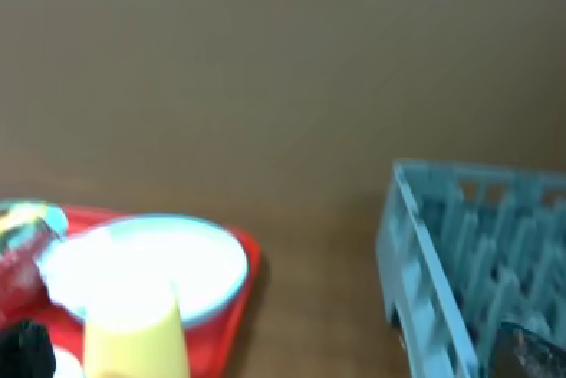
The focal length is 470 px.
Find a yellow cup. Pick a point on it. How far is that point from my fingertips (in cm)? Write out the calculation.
Where the fingertips would meet: at (266, 343), depth ~ 9.5 cm
Yellow cup: at (141, 332), depth ~ 28.2 cm
Ahead = object depth - fingertip depth = 28.2 - 9.5 = 18.7 cm
Right of the fingertips ~ -7.6 cm
Down from the fingertips ~ 6.2 cm
Distance = sqrt(ahead**2 + right**2 + down**2) = sqrt(18.7**2 + (-7.6)**2 + 6.2**2) = 21.1 cm
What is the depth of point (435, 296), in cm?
33.7
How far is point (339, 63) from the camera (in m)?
0.580
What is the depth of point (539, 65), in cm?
54.2
